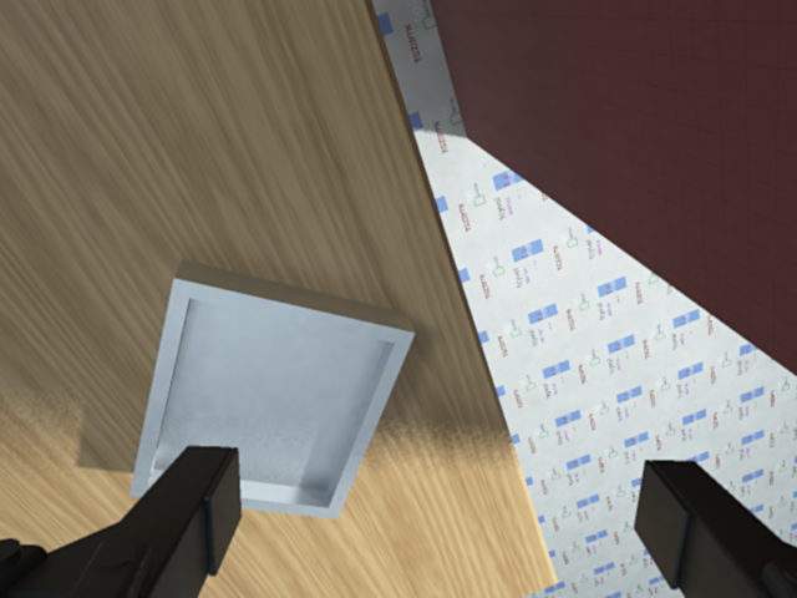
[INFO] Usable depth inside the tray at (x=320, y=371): 0.8 cm
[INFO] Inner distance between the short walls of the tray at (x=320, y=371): 7.1 cm
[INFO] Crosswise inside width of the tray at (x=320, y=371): 6.1 cm
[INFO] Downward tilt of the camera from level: 61°
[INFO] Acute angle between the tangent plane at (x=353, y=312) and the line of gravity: 1°
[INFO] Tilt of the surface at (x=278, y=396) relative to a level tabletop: 0°
